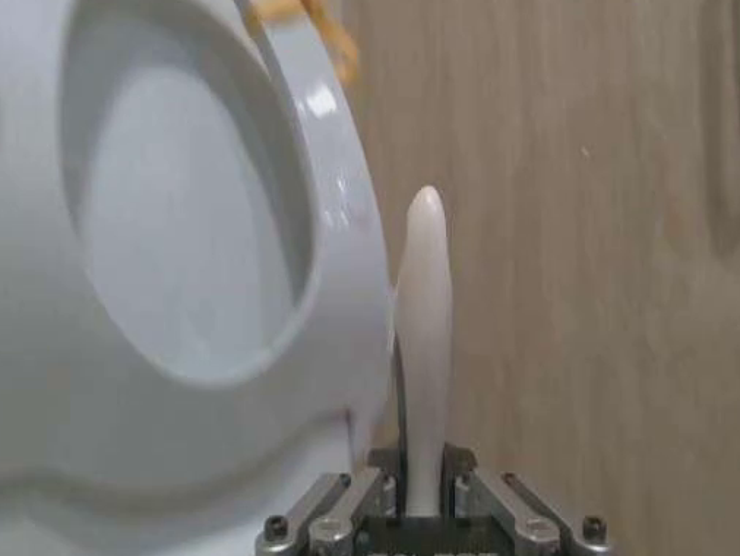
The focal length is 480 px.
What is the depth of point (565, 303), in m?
0.686
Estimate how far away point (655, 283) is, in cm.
60.5
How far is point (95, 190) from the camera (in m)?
0.388
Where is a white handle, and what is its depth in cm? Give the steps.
Pixel: (427, 337)
Endpoints: (399, 351), (451, 351)
Span in pixels = 451 - 399 = 52 px
Physical span ≈ 2.0 cm
Depth = focal length * physical span / span in pixels = 480 * 2.0 / 52 = 18.5 cm
